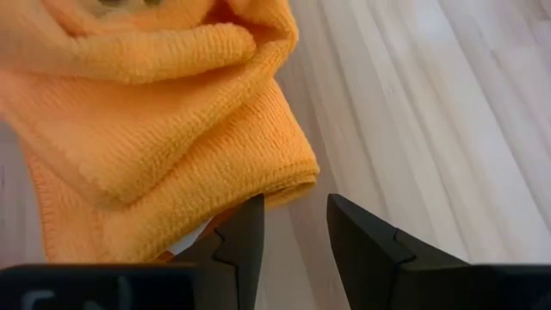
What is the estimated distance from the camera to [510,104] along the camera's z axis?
0.184 metres

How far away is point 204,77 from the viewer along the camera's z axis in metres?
0.103

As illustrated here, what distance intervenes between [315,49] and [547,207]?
167mm

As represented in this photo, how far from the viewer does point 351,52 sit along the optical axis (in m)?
0.173

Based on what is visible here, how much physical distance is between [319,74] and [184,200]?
108 mm

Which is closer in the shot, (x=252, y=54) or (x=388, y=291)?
(x=388, y=291)

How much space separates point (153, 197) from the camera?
96mm

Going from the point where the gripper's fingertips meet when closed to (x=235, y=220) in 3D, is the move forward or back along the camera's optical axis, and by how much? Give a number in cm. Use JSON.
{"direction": "back", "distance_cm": 2.9}

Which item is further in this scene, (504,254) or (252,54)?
(504,254)

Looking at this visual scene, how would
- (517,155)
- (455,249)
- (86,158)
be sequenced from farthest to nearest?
(517,155)
(455,249)
(86,158)

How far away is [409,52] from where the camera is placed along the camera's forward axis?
18.1cm

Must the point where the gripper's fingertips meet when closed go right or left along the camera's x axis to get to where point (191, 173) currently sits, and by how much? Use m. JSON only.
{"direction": "left", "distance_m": 0.041}

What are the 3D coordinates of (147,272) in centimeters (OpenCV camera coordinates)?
(-1.6, 1.4, 3.5)

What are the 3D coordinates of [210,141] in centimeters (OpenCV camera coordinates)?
(-2.4, -0.5, 10.5)

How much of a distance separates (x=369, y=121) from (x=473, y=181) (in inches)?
2.76

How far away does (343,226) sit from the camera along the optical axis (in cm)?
8.8

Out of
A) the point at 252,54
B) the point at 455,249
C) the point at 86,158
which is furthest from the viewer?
the point at 455,249

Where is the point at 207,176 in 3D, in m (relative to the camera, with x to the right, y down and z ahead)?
(-0.024, 0.007, 0.102)

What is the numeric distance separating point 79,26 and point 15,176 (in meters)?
0.078

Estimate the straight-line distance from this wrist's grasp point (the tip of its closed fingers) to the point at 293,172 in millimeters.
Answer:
13

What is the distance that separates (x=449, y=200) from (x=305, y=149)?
0.315 ft

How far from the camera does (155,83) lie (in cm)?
10.0

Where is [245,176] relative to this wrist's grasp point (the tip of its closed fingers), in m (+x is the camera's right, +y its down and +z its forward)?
(-0.022, -0.011, -0.004)

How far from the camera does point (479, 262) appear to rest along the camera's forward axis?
5.75 inches

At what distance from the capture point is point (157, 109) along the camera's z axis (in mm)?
96

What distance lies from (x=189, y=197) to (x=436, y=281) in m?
0.078

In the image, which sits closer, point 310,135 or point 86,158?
point 86,158
